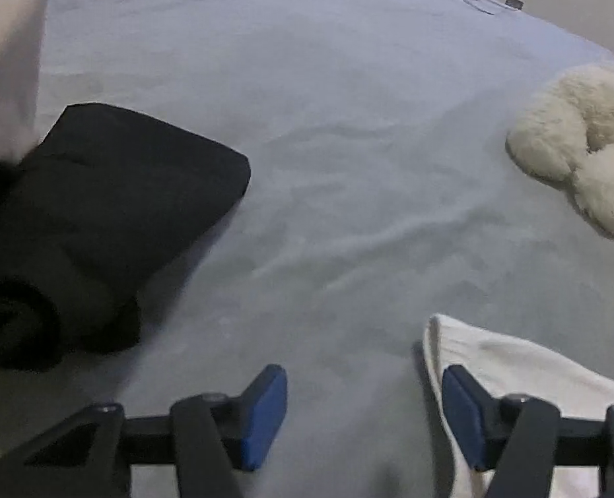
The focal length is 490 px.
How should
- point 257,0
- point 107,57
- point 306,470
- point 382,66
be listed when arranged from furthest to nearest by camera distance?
point 257,0 > point 382,66 > point 107,57 > point 306,470

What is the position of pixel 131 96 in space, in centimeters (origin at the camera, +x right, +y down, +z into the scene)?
(-15.3, -13.0, 39.1)

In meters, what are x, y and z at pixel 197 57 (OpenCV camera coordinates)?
(-0.117, -0.196, 0.473)

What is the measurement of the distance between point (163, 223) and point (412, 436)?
0.146 metres

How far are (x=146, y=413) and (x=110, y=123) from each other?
0.193 m

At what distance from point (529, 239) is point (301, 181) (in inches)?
6.60

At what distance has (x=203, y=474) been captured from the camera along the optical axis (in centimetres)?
7.3

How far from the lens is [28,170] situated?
20.9 centimetres

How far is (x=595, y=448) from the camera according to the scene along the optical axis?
0.076 m

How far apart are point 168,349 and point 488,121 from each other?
1.309 ft

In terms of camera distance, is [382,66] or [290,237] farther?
[382,66]

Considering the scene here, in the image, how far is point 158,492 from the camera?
0.543 feet

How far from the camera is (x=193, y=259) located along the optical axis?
0.861 ft

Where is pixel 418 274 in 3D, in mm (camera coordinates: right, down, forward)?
(65, 15, 280)

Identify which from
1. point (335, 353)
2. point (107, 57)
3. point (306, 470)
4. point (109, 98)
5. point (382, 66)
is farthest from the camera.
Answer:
point (382, 66)

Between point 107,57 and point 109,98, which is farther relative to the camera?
point 107,57

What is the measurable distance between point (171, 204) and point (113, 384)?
0.088m

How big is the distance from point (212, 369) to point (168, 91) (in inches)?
11.19

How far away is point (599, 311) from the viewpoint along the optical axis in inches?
11.11

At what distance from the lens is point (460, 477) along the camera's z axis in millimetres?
184

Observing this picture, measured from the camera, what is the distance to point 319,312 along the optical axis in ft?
0.812

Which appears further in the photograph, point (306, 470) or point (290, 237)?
point (290, 237)

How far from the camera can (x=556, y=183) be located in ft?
1.321
